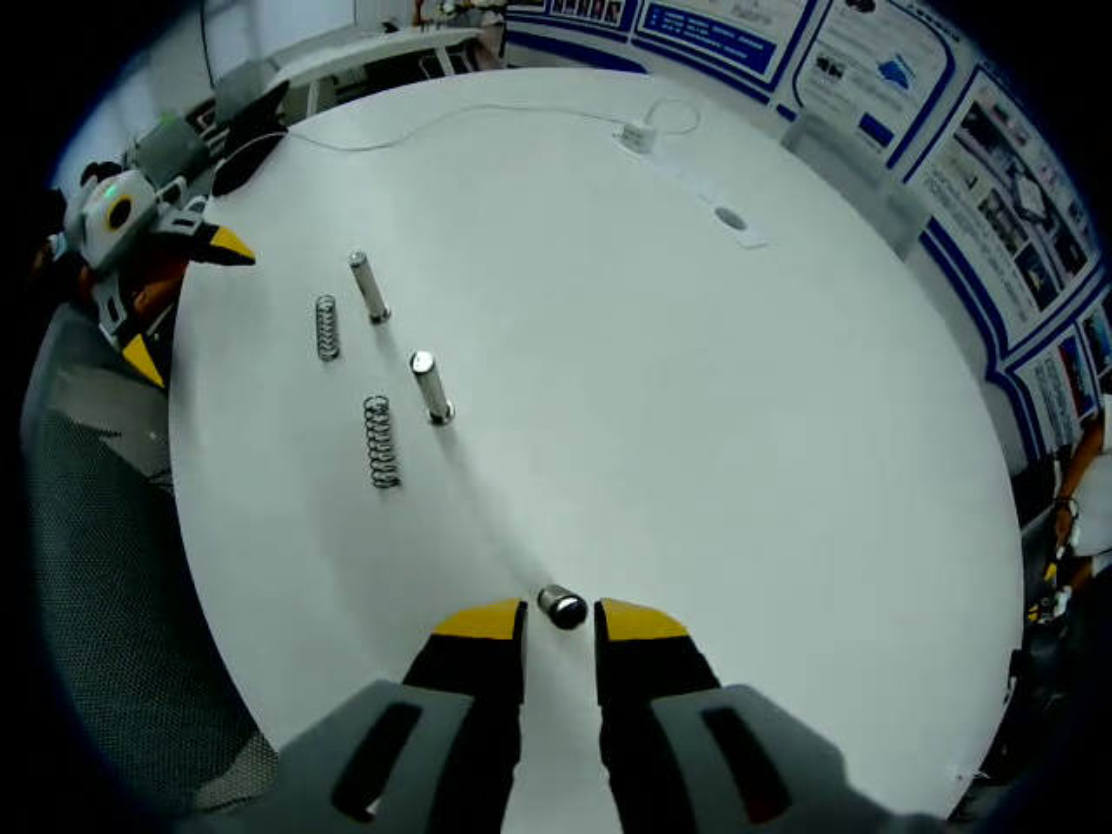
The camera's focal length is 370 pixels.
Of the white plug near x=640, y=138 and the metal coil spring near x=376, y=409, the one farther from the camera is the white plug.
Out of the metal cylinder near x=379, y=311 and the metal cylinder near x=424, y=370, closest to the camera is the metal cylinder near x=424, y=370.
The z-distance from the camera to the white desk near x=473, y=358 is 0.228 meters.
